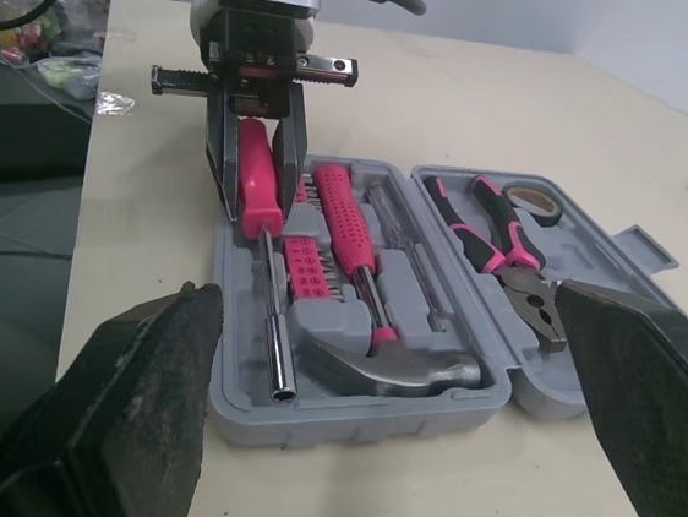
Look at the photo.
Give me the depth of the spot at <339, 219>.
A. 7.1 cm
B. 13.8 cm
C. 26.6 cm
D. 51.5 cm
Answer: C
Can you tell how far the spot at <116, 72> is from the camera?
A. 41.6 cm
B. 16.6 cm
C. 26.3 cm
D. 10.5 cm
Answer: A
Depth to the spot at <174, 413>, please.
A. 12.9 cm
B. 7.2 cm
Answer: B
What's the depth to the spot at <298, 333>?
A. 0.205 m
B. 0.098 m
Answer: A
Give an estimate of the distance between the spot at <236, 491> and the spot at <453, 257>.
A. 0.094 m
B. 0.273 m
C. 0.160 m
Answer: C
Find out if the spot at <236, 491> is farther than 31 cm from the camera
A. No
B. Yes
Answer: A
